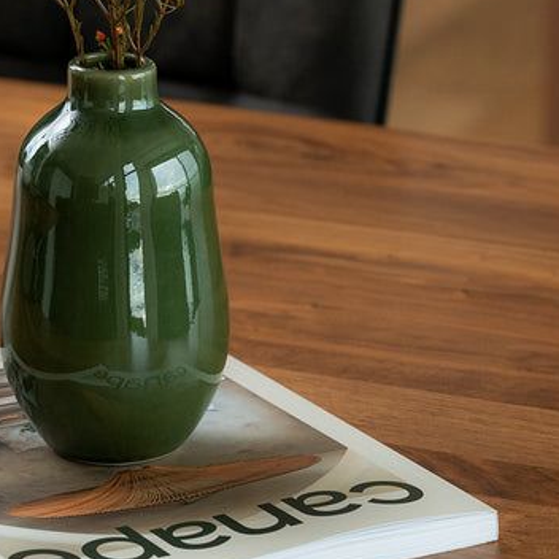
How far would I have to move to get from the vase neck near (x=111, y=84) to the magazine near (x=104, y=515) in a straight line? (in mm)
200 mm

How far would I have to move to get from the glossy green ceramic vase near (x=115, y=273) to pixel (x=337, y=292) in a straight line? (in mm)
327 mm

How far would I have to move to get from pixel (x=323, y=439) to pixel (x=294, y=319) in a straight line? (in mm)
196 mm

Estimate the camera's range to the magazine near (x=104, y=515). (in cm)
150.3 cm

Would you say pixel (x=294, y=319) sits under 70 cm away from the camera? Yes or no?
no

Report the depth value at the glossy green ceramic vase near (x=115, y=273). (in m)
1.519 m

